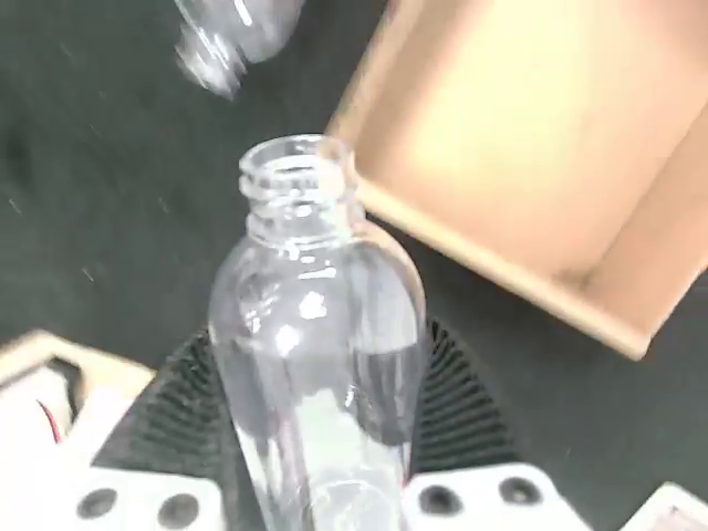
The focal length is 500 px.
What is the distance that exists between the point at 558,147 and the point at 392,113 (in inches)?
3.21

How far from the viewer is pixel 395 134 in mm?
220

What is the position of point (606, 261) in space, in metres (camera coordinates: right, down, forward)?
(0.125, 0.000, 0.244)

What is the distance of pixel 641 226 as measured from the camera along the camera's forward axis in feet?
0.77

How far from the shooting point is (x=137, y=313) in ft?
0.74

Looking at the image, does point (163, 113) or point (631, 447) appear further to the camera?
point (631, 447)

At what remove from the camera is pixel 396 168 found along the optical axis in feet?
0.73

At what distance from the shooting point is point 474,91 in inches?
8.70

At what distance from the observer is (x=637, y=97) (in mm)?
233

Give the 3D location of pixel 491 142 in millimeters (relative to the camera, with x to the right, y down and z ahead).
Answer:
(65, -54, 228)

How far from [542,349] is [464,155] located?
11.2 cm

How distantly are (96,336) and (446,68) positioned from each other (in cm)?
19.4

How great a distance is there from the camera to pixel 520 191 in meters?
0.24

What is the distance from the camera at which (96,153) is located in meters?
0.20

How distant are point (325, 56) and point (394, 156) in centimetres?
5.0

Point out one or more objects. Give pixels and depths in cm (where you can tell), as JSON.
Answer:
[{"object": "clear bottle", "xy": [314, 331]}, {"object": "cardboard box", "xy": [531, 133], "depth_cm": 23.1}]

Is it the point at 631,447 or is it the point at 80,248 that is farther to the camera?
the point at 631,447
